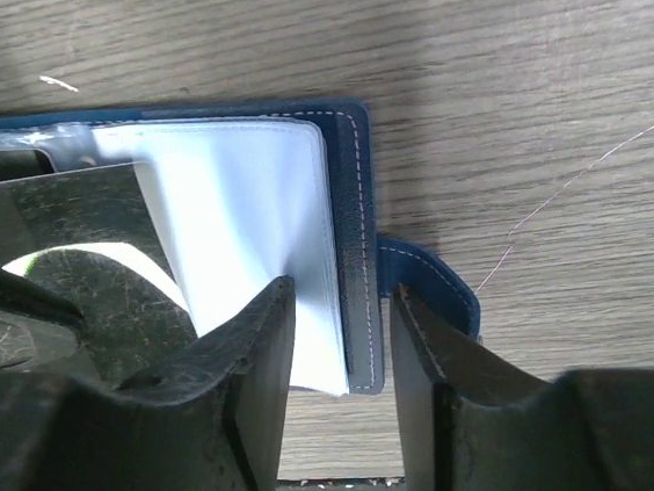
what depth is the surface at (x=95, y=354) at
Answer:
0.173 meters
Depth order question: does the surface at (x=28, y=38) come after the surface at (x=429, y=463) going away from the camera?
Answer:
yep
The surface at (x=70, y=135) — depth?
Answer:
0.138 meters
Roughly how far is the surface at (x=70, y=135) from the surface at (x=348, y=123) in the actual scene?
Answer:
0.076 meters
Who's closer to the camera, the surface at (x=575, y=338) or the surface at (x=348, y=123)?
Answer:
the surface at (x=348, y=123)
Camera-to-surface at (x=296, y=64) range?
Answer:
0.122 meters
How far would I have to move to get from the surface at (x=429, y=463) to the surface at (x=575, y=338) in a straight line?
Answer:
0.098 meters
